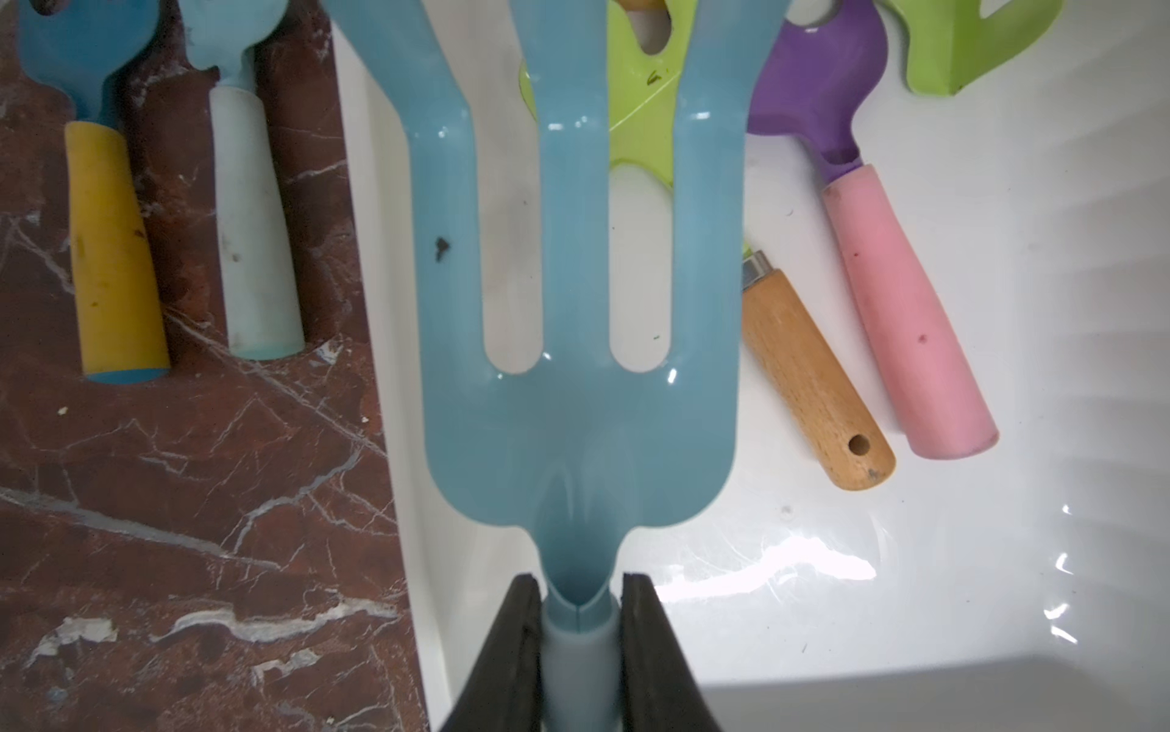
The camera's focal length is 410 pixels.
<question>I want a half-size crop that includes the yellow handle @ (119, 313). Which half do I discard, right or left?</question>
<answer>Right</answer>
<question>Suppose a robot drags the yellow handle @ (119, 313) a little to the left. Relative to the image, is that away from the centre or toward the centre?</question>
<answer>Away from the centre</answer>
